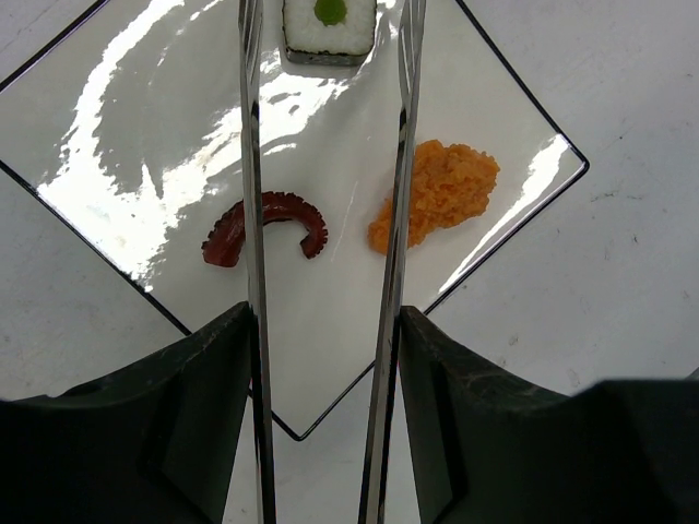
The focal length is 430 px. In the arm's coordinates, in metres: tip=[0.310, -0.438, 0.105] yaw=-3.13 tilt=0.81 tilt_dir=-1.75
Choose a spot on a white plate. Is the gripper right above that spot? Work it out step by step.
White plate: pixel (120, 128)
Where the gripper would land: (303, 283)
Gap right in the picture ≈ -0.086 m
Gap up in the picture ≈ 0.076 m
Picture right, in the arm's axes = (cos(yaw), sin(yaw)) = (cos(-3.13), sin(-3.13)) = (-1.000, -0.012)
Picture up, in the arm's axes = (-sin(yaw), cos(yaw)) = (0.012, -1.000)
Move = gap right · picture right + gap up · picture up = -0.086 · (-1.000, -0.012) + 0.076 · (0.012, -1.000) = (0.087, -0.075) m
Target = tip + move = (0.310, -0.438) + (0.087, -0.075) = (0.397, -0.513) m
Length of the move = √(0.087² + (-0.075)²) = 0.115 m
Lined up (within 0.02 m)? 0.115 ≥ 0.02, so no
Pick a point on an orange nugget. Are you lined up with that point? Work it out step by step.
Orange nugget: pixel (454, 175)
Where the gripper would land: (303, 283)
Gap right in the picture ≈ 0.063 m
Gap up in the picture ≈ 0.052 m
Picture right, in the arm's axes = (cos(yaw), sin(yaw)) = (cos(-3.13), sin(-3.13)) = (-1.000, -0.012)
Picture up, in the arm's axes = (-sin(yaw), cos(yaw)) = (0.012, -1.000)
Move = gap right · picture right + gap up · picture up = 0.063 · (-1.000, -0.012) + 0.052 · (0.012, -1.000) = (-0.062, -0.053) m
Target = tip + move = (0.310, -0.438) + (-0.062, -0.053) = (0.248, -0.491) m
Length of the move = √((-0.062)² + (-0.053)²) = 0.082 m
Lined up (within 0.02 m)? 0.082 ≥ 0.02, so no
